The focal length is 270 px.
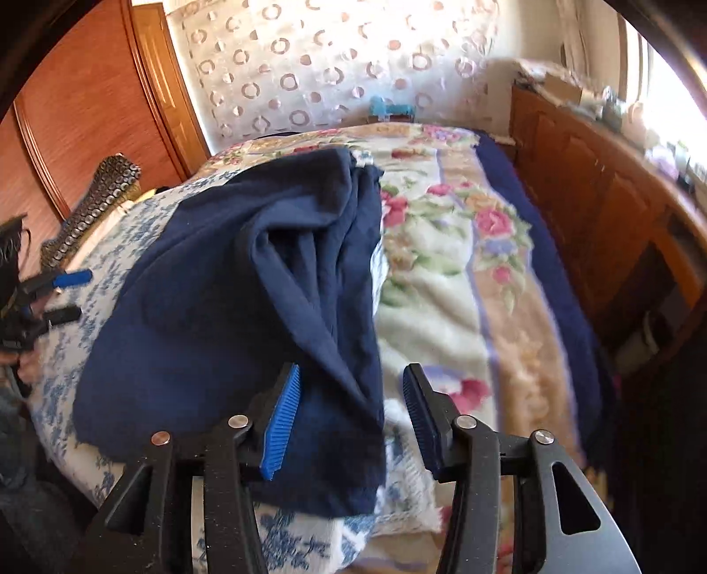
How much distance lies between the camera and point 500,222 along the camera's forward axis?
2.088ft

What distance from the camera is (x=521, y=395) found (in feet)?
1.247

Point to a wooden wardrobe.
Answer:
[89,102]

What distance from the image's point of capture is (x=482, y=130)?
60.20 inches

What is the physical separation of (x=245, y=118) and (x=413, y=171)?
5.739 feet

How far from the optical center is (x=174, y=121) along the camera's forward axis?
4.681 feet

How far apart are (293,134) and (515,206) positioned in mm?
1267

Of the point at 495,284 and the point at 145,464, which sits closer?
the point at 145,464

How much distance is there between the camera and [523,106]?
3.796 ft

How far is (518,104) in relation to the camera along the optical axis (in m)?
1.213

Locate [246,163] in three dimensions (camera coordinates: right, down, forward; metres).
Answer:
(-0.514, -0.652, 1.124)

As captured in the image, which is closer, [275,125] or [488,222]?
[488,222]

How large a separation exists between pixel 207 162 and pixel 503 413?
5.361 ft

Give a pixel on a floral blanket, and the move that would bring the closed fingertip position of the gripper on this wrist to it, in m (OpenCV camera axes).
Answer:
[446, 264], offset (0.196, -0.113, 0.436)

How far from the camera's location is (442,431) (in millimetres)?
73

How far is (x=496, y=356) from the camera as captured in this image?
0.428 m

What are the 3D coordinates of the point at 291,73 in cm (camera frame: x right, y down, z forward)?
(-45.2, -162.0, 142.3)

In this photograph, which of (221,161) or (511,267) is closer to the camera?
(511,267)

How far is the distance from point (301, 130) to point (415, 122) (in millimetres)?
868
